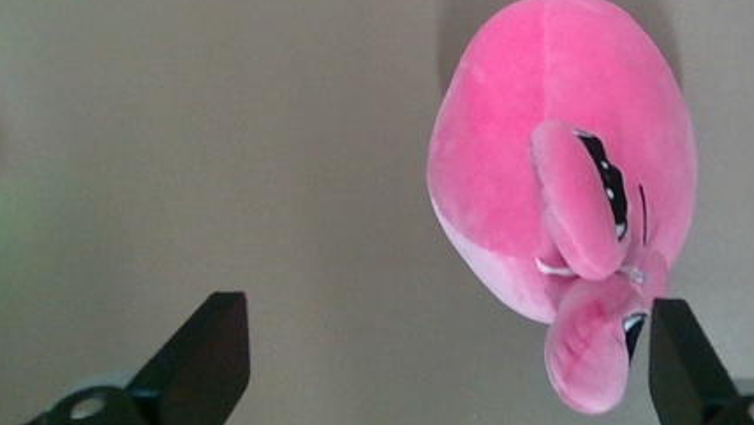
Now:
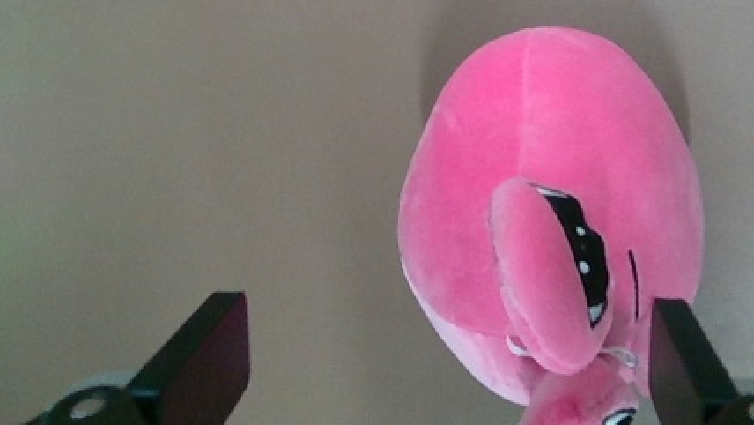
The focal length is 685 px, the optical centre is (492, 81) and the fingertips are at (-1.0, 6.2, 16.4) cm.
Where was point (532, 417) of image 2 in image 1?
[563, 319]
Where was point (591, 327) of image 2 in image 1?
[618, 240]
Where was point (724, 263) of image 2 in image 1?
[711, 202]
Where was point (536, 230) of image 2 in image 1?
[573, 161]
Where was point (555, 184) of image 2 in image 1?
[581, 126]
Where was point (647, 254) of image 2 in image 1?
[653, 188]
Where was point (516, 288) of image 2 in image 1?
[560, 207]
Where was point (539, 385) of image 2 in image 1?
[565, 297]
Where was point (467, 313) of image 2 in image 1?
[500, 239]
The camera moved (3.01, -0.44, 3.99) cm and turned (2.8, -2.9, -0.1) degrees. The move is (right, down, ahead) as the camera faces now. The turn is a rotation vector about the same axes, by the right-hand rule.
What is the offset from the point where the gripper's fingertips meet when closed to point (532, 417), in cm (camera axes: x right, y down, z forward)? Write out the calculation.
Match in image 1: (563, 319)
Lens distortion: small
Corrected for the turn = (563, 319) rotated by (-2.8, 2.9, 0.1) degrees = (599, 359)
Parallax in x = 599 − 532 = 67 px
Pixels from centre = 599 − 492 = 107 px
Depth = (focal length × move right − pixels from centre × move ahead) / parallax = (685 × 3.01 − 107 × 3.99) / 67 = (2061.85 − 426.93) / 67 = 1634.92 / 67 = 24.4 cm
Right of the camera = (x − centre x) × depth / focal length = (532 − 492) × 24.4 / 685 = 1.4 cm
Down from the camera = (y − centre y) × depth / focal length = (417 − 81) × 24.4 / 685 = 12.0 cm
Offset = (right, down, depth) − fingertips = (1.4, 12.0, 24.4) − (-1.0, 6.2, 16.4) = (2.4, 5.8, 8.0) cm
Is that point where the fingertips would close? no
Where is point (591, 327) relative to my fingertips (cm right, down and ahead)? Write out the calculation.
Match in image 1: (618, 240)
Lens distortion: small
Corrected for the turn = (618, 240) rotated by (-2.8, 2.9, 0.1) degrees = (656, 278)
Parallax in x = 656 − 591 = 65 px
Pixels from centre = 656 − 492 = 164 px
Depth = (focal length × move right − pixels from centre × move ahead) / parallax = (685 × 3.01 − 164 × 3.99) / 65 = (2061.85 − 654.36) / 65 = 1407.49 / 65 = 21.7 cm
Right of the camera = (x − centre x) × depth / focal length = (591 − 492) × 21.7 / 685 = 3.1 cm
Down from the camera = (y − centre y) × depth / focal length = (327 − 81) × 21.7 / 685 = 7.8 cm
Offset = (right, down, depth) − fingertips = (3.1, 7.8, 21.7) − (-1.0, 6.2, 16.4) = (4.1, 1.6, 5.3) cm
Is that point where the fingertips would close? no
